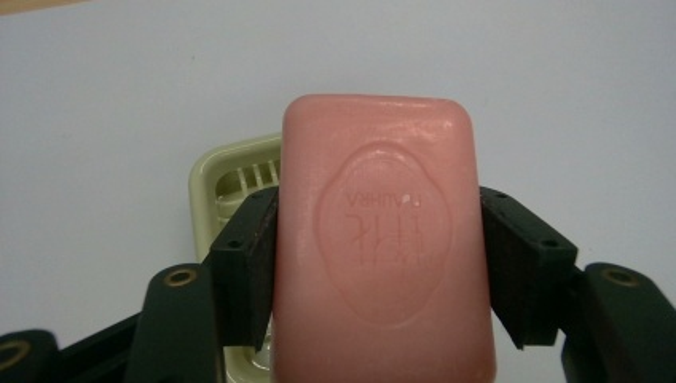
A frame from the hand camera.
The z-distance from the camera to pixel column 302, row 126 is 79 mm.
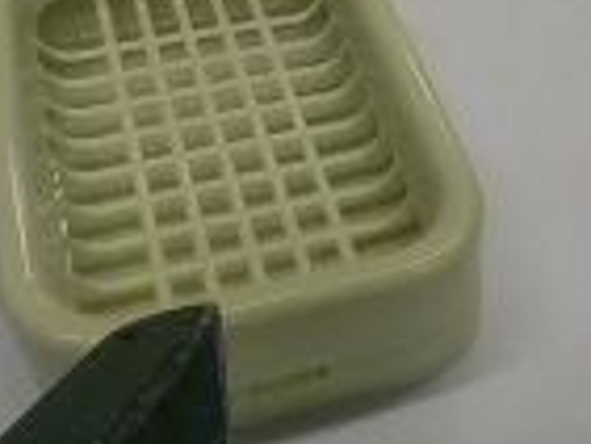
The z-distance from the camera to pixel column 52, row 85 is 213 mm.
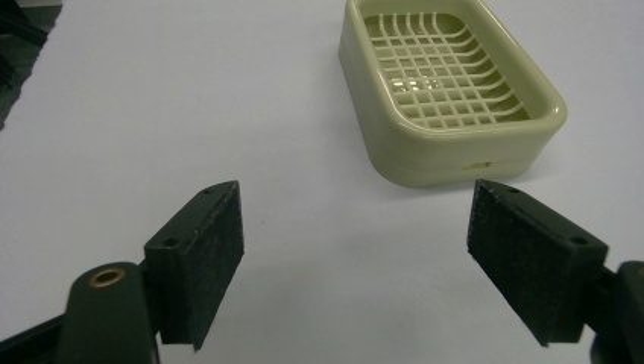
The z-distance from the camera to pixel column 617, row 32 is 242 mm.
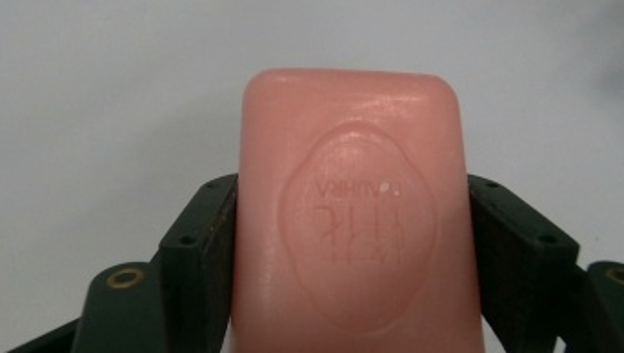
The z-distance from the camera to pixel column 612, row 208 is 161 mm.
